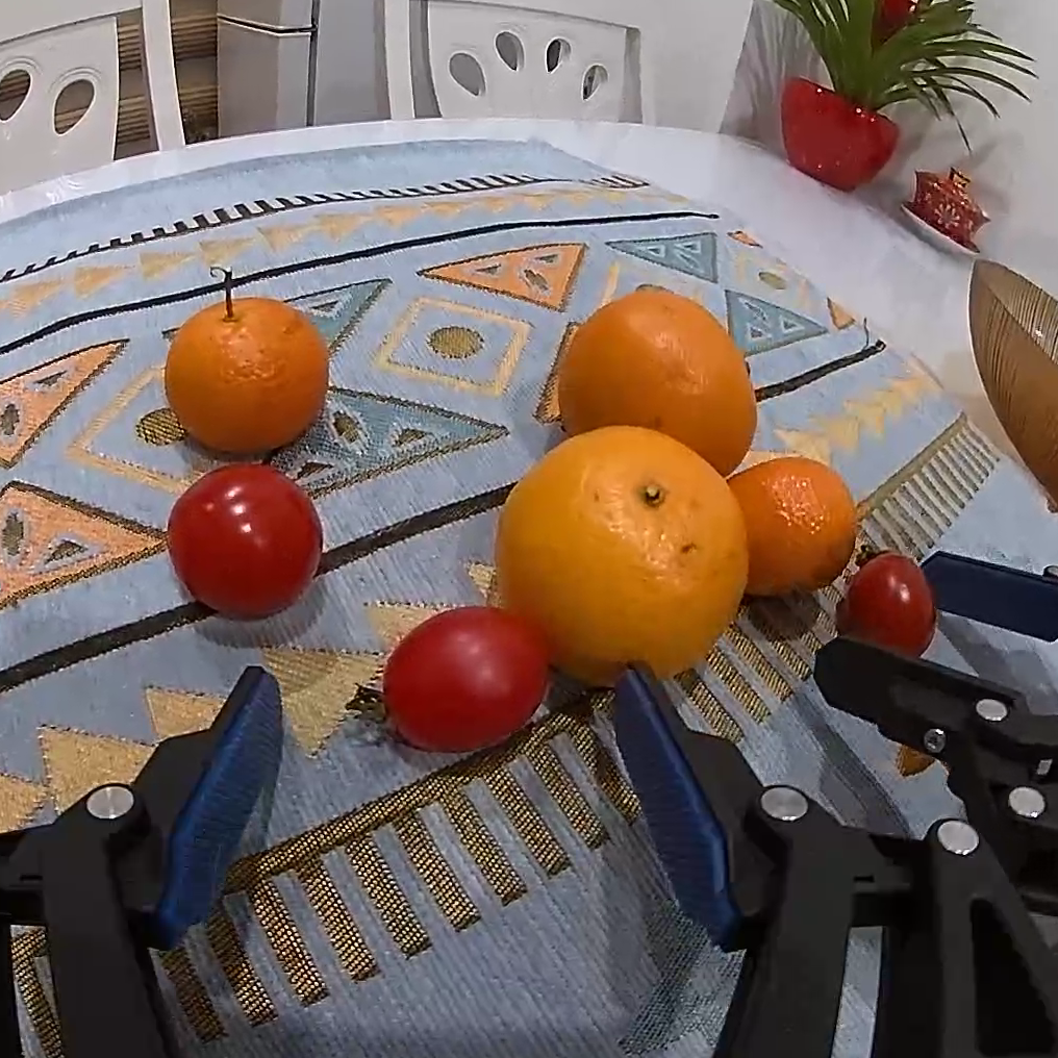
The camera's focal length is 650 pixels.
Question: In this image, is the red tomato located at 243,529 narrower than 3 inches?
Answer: Yes

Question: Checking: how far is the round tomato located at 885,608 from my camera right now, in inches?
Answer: Around 5.5 inches

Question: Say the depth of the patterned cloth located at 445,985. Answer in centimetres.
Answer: Around 9.4 centimetres

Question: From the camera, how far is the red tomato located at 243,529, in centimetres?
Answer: Around 12.5 centimetres

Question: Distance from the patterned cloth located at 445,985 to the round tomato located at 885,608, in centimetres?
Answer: Around 13.9 centimetres

